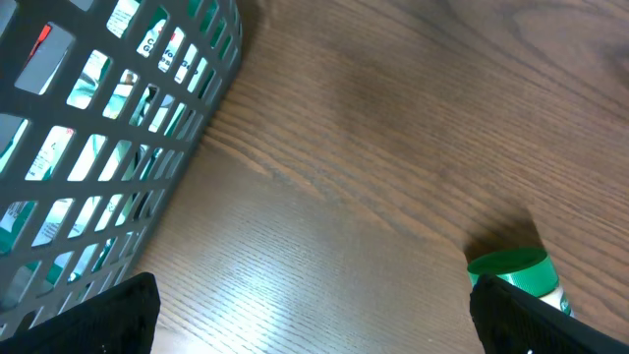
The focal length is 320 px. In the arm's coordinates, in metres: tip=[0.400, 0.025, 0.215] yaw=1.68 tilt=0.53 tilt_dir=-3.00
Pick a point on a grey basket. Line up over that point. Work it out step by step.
Grey basket: at (40, 280)
Spot straight below the gripper: (318, 228)
Error right in the image ~ -0.155 m
Error up in the image ~ -0.020 m
Image right, in the arm's axes = (cos(yaw), sin(yaw)) = (cos(1.68), sin(1.68)) = (-0.109, 0.994)
Image up, in the arm's axes = (-sin(yaw), cos(yaw)) = (-0.994, -0.109)
Move = error right * image right + error up * image up = -0.155 * (-0.109, 0.994) + (-0.020) * (-0.994, -0.109) = (0.037, -0.152) m
New position = tip + move = (0.400, 0.025) + (0.037, -0.152) = (0.437, -0.127) m
Distance to move = sqrt(0.037**2 + (-0.152)**2) = 0.156 m
Lined up before moving (within 0.02 m)? 0.156 >= 0.02, so no
